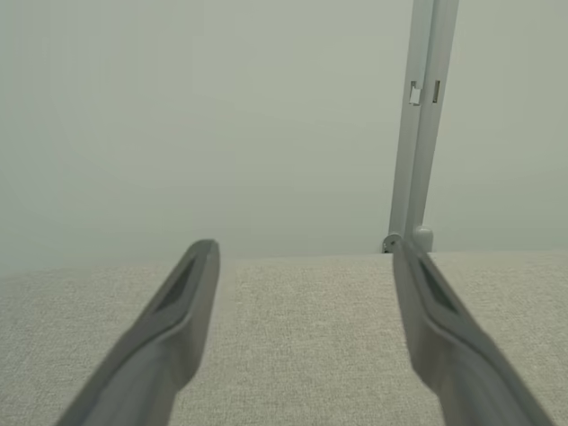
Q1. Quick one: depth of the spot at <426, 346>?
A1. around 82mm

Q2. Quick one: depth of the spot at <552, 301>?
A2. around 374mm

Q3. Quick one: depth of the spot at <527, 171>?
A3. around 762mm

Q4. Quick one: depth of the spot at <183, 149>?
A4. around 697mm

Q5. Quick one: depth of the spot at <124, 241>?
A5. around 753mm

